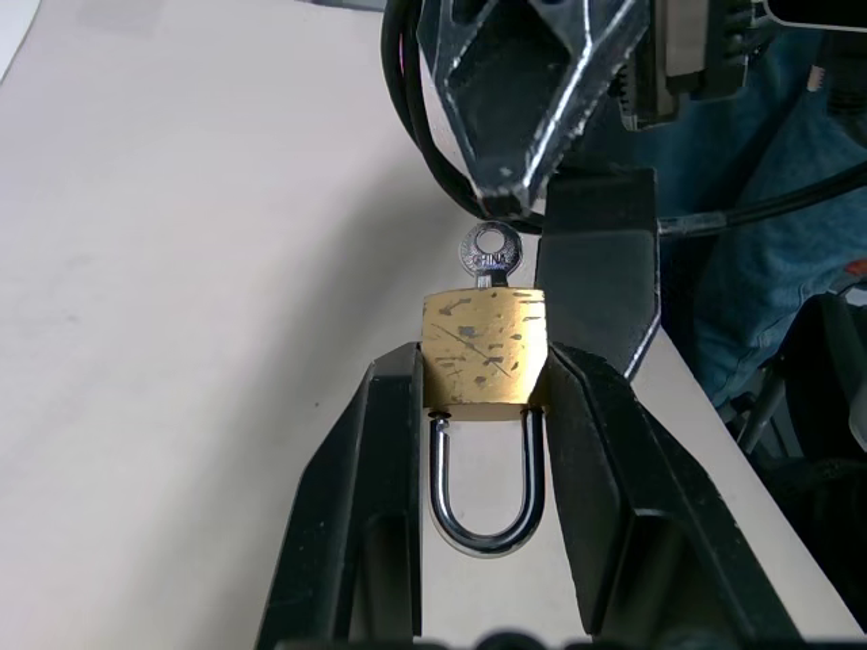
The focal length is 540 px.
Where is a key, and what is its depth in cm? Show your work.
Location: (488, 253)
Opposite edges: (459, 255), (522, 255)
Size in the image = 522 - 459 = 63 px
Real size ~ 1.2 cm
Distance from the camera = focal length * real size / size in the image = 540 * 1.2 / 63 = 10.3 cm
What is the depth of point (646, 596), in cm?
6.3
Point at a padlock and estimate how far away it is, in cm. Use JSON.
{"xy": [485, 345], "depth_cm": 9.3}
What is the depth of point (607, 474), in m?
0.065
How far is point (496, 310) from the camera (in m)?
0.095
